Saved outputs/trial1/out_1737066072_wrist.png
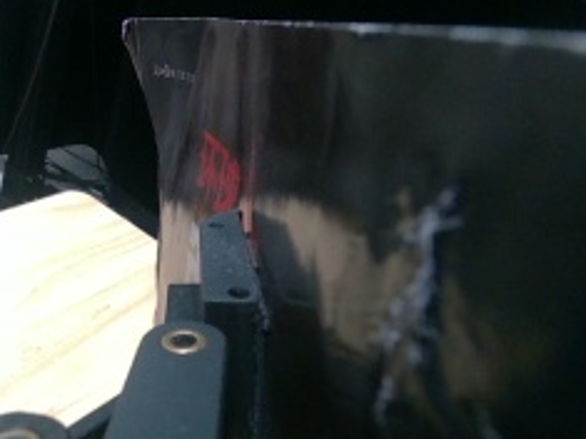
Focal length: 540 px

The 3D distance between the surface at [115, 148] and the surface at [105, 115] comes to 0.1 m.
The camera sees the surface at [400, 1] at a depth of 1.2 m.
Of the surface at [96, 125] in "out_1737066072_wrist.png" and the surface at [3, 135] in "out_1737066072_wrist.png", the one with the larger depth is the surface at [96, 125] in "out_1737066072_wrist.png".
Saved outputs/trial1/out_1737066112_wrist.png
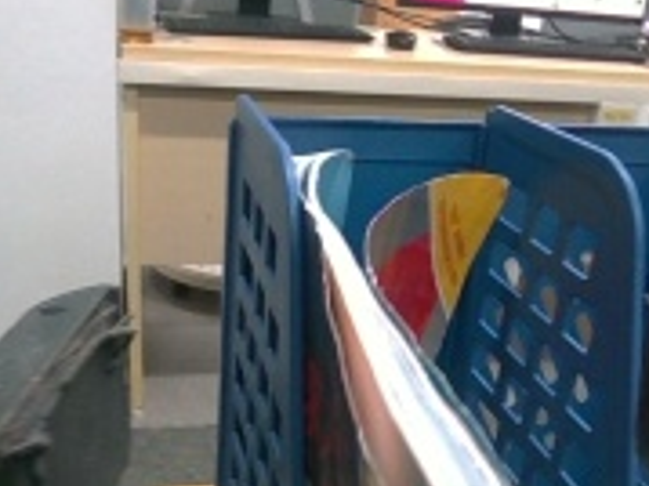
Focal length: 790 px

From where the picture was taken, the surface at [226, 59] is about 1.5 m away.
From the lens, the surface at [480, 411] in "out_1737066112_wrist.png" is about 0.3 m away.
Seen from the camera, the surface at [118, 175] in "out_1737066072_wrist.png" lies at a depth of 1.7 m.
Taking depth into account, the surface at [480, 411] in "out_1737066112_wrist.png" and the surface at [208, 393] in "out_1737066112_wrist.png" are 1.5 m apart.
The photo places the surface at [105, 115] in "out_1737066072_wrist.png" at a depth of 1.7 m.
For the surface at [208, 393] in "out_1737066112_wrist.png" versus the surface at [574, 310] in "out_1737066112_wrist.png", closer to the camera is the surface at [574, 310] in "out_1737066112_wrist.png".
